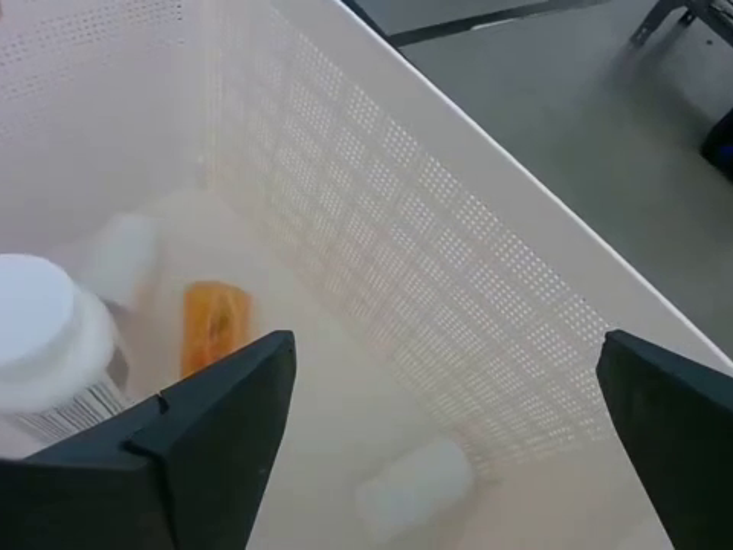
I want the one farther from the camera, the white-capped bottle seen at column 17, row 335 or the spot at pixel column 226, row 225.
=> the spot at pixel column 226, row 225
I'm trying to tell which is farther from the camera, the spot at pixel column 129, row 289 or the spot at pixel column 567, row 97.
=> the spot at pixel column 567, row 97
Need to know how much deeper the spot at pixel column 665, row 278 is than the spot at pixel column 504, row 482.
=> 136.0cm
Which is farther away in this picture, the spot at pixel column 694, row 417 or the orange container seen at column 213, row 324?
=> the orange container seen at column 213, row 324
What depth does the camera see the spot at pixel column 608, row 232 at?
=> 171.0cm
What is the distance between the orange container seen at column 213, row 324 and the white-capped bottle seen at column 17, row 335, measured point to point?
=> 13.3cm
